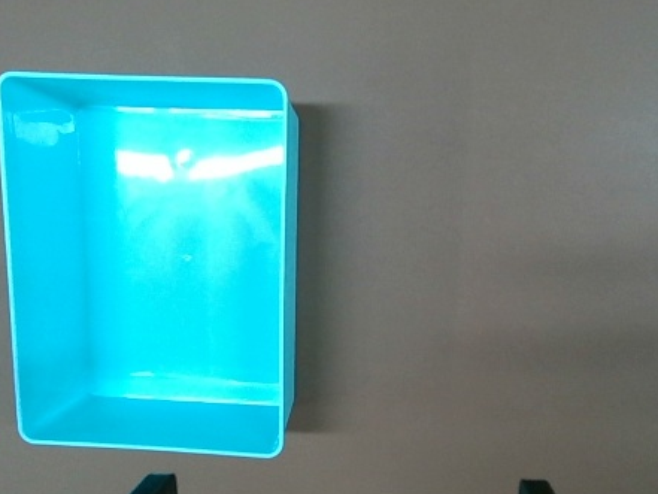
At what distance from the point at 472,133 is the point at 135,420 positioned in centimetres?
43.2

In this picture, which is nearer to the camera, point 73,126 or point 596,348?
point 596,348

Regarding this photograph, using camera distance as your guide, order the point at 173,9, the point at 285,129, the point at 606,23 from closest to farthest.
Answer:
the point at 285,129, the point at 606,23, the point at 173,9

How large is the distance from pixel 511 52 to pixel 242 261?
0.331 m

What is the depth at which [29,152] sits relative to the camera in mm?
545

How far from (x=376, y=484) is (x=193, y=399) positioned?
216mm

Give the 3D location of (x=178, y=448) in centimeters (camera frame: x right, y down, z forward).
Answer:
(-13.4, 18.0, 51.7)

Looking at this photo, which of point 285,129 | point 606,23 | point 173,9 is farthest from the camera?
point 173,9

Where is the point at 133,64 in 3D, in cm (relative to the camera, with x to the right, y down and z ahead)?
(-18.8, -17.5, 59.6)

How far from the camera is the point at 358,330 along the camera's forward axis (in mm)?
589

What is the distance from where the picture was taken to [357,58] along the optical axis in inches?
22.32

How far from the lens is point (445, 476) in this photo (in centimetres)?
59.0

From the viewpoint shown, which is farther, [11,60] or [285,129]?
[11,60]

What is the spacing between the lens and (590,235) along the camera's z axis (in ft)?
1.807

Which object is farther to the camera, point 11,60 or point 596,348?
point 11,60

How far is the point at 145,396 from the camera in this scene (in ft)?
2.050

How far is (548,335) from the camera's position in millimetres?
564

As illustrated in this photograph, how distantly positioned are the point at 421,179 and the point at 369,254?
0.090m

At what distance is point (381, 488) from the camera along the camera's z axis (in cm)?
60.1

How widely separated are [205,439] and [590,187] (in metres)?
0.439

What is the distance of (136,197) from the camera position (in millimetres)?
608

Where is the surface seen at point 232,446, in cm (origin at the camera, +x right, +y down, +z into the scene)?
(-8.7, 18.1, 51.9)

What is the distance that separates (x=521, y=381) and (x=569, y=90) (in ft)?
0.953
